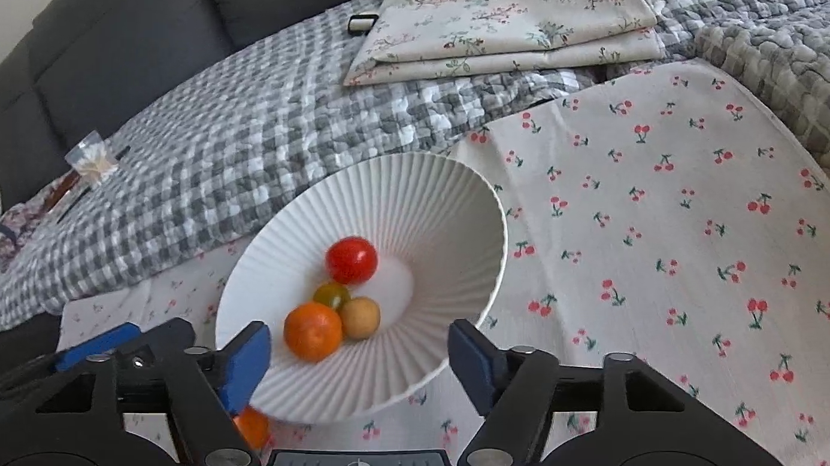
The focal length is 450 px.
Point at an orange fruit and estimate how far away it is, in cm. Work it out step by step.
Location: (311, 328)
Edges: (296, 308), (331, 354)
Size in the image = sqrt((331 - 296)^2 + (354 - 308)^2) = 58 px
Physical size ≈ 3.5 cm
Distance = focal length * physical size / size in the image = 450 * 3.5 / 58 = 27.2 cm
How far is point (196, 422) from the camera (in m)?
0.066
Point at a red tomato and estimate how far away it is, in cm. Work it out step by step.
Location: (351, 258)
Edges: (326, 260), (377, 260)
Size in the image = 377 - 326 = 51 px
Physical size ≈ 3.6 cm
Distance = focal length * physical size / size in the image = 450 * 3.6 / 51 = 31.8 cm
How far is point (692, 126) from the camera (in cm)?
24.5
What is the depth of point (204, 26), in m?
0.849
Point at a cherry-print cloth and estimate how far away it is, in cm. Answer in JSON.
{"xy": [674, 225], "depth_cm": 22.4}
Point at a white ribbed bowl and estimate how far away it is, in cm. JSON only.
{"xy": [434, 220], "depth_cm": 30.9}
